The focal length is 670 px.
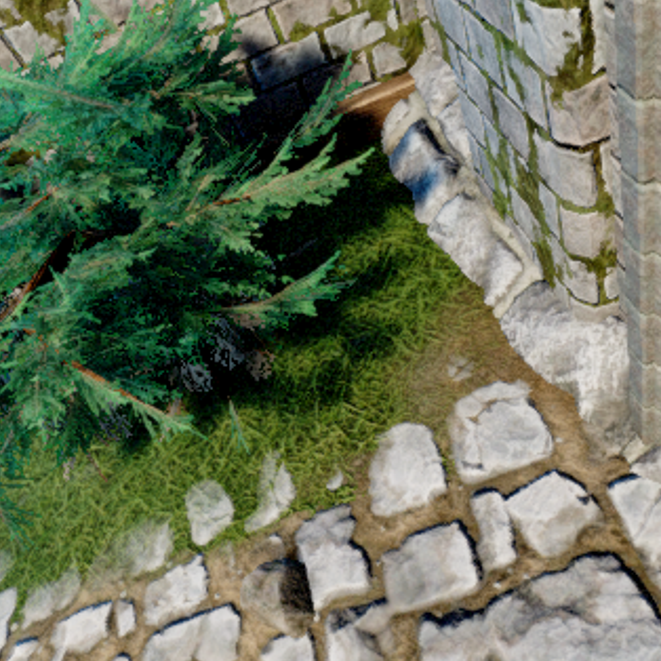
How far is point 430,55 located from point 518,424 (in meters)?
2.24

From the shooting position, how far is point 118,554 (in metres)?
2.54

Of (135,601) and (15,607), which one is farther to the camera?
(15,607)

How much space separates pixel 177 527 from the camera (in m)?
2.49

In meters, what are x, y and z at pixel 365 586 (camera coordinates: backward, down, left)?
(-2.02, 0.77, -0.11)

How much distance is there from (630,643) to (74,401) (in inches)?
66.7

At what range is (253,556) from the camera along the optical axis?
2264 mm

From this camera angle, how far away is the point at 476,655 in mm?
1752

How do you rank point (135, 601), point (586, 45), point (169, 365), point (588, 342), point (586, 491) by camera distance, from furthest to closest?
1. point (169, 365)
2. point (135, 601)
3. point (588, 342)
4. point (586, 491)
5. point (586, 45)

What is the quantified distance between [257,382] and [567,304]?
125 cm

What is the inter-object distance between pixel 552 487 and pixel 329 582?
739mm

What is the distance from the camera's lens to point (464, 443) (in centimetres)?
219

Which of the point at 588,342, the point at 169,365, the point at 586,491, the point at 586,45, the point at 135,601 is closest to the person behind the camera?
the point at 586,45

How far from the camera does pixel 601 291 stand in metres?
2.01

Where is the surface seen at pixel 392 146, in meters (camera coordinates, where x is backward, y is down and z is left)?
(-3.53, -0.96, -0.33)

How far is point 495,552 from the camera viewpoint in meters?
1.90

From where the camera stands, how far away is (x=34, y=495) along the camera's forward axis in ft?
9.85

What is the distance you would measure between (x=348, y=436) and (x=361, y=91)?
2106 millimetres

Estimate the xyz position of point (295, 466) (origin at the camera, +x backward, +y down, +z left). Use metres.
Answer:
(-2.42, 0.49, 0.12)

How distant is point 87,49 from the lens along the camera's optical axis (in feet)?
8.13

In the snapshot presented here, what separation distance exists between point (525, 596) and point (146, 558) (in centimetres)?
138

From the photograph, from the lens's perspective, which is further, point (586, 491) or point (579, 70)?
point (586, 491)

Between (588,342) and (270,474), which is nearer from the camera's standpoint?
(588,342)
